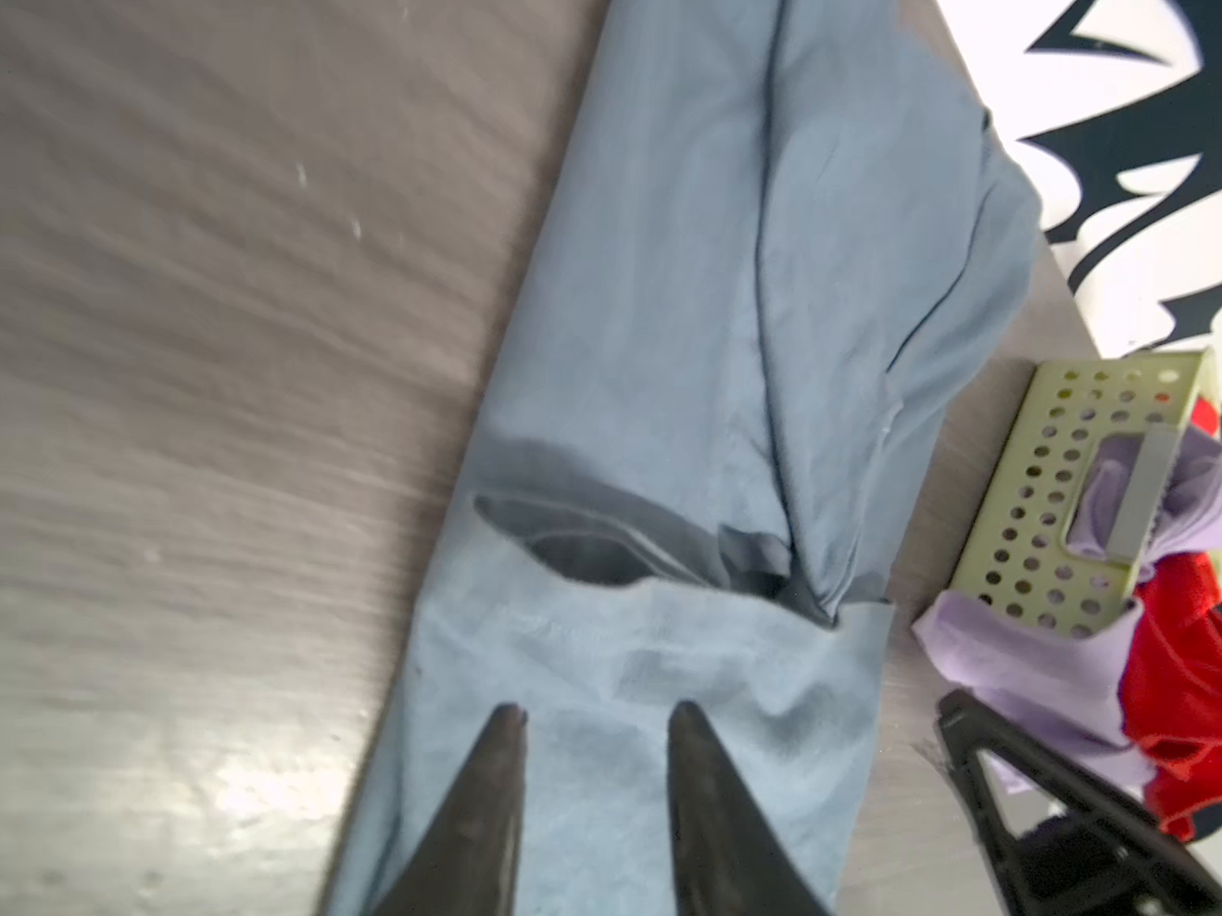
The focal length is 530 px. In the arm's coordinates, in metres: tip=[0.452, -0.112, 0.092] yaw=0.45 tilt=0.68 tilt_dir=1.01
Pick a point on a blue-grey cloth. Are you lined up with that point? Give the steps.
Blue-grey cloth: pixel (776, 286)
Where the gripper would land if lowered vertically: (461, 616)
Offset right in the picture: about 0.137 m
Offset up in the picture: about 0.091 m
Picture right, in the arm's axes = (cos(yaw), sin(yaw)) = (cos(0.45), sin(0.45)) = (0.900, 0.435)
Picture up, in the arm's axes = (-sin(yaw), cos(yaw)) = (-0.435, 0.900)
Move = offset right * picture right + offset up * picture up = 0.137 * (0.900, 0.435) + 0.091 * (-0.435, 0.900) = (0.084, 0.141) m
New position = tip + move = (0.452, -0.112) + (0.084, 0.141) = (0.536, 0.029) m
Distance to move = sqrt(0.084^2 + 0.141^2) = 0.164 m
Lined up (within 0.02 m)? 0.164 >= 0.02, so no
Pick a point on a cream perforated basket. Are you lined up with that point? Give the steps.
Cream perforated basket: pixel (1087, 401)
Where the gripper would land if lowered vertically: (461, 616)
Offset right in the picture: about 0.427 m
Offset up in the picture: about 0.038 m
Picture right, in the arm's axes = (cos(yaw), sin(yaw)) = (cos(0.45), sin(0.45)) = (0.900, 0.435)
Picture up, in the arm's axes = (-sin(yaw), cos(yaw)) = (-0.435, 0.900)
Move = offset right * picture right + offset up * picture up = 0.427 * (0.900, 0.435) + 0.038 * (-0.435, 0.900) = (0.368, 0.220) m
New position = tip + move = (0.452, -0.112) + (0.368, 0.220) = (0.820, 0.108) m
Distance to move = sqrt(0.368^2 + 0.220^2) = 0.429 m
Lined up (within 0.02 m)? 0.429 >= 0.02, so no
